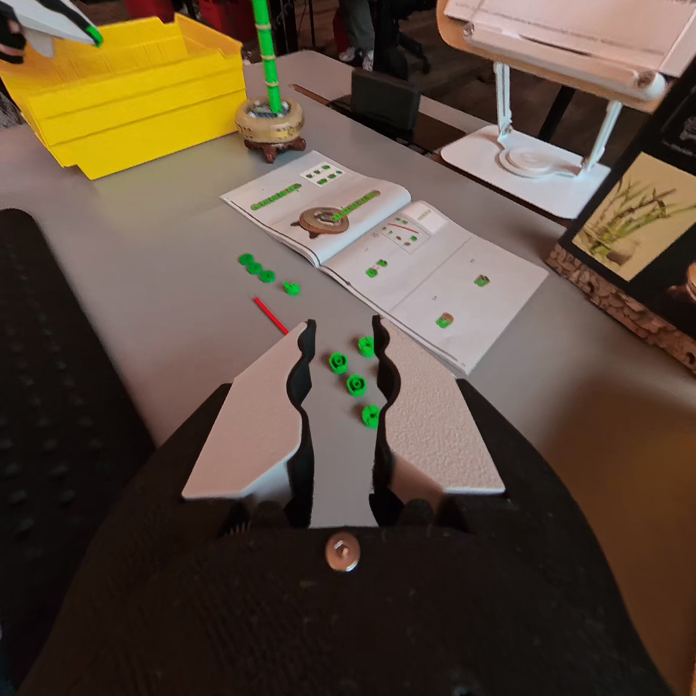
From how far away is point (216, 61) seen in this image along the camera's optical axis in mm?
414

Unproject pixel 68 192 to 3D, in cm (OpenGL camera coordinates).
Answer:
(-38.4, 21.3, -40.1)

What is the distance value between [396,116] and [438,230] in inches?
11.04

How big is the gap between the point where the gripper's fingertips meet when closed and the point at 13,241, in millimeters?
413

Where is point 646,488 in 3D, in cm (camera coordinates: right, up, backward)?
(21.9, -10.3, -21.4)

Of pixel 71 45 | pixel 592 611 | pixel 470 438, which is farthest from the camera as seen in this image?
pixel 71 45

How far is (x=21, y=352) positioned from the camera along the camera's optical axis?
246mm

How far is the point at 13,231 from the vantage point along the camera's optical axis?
1.075 ft

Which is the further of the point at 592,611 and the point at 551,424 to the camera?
the point at 551,424

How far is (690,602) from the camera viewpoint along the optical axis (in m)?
0.18

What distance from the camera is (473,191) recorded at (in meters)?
0.41

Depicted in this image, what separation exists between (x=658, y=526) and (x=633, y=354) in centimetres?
14.7

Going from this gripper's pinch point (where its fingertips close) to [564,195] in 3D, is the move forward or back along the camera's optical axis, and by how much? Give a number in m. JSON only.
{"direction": "forward", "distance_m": 0.247}

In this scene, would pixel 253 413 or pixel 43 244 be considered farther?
pixel 43 244

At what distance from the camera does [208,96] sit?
0.44 metres

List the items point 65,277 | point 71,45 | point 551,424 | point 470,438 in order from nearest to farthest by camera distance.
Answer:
point 470,438 → point 551,424 → point 65,277 → point 71,45

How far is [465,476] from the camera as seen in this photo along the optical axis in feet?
0.22

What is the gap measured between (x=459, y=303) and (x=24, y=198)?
58.1 cm

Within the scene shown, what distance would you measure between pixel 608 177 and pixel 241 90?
0.51 meters

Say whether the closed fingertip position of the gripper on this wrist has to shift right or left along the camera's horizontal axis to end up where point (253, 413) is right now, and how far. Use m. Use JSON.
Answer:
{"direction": "left", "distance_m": 0.025}

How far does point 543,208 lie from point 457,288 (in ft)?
0.64

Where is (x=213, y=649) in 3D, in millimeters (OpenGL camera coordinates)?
(-19, -41, -40)

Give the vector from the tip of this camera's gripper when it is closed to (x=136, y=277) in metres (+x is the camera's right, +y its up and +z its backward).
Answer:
(-0.230, 0.064, -0.168)

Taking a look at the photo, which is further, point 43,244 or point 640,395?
point 43,244

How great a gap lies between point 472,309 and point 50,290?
1.385ft

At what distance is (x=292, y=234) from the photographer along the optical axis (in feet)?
1.14

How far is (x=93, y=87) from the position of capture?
1.161 feet
